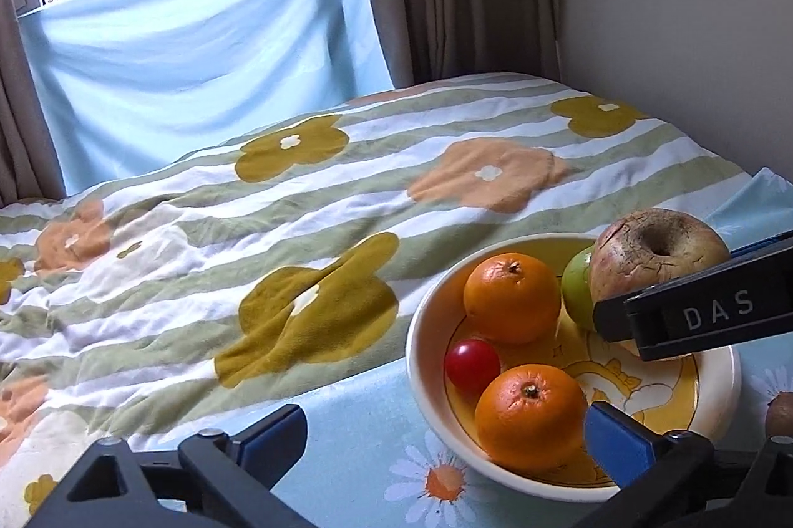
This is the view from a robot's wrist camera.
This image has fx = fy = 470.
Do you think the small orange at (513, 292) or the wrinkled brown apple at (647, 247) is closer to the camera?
The wrinkled brown apple
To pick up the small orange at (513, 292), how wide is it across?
6.0 centimetres
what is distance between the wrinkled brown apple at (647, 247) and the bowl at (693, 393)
11.7 centimetres
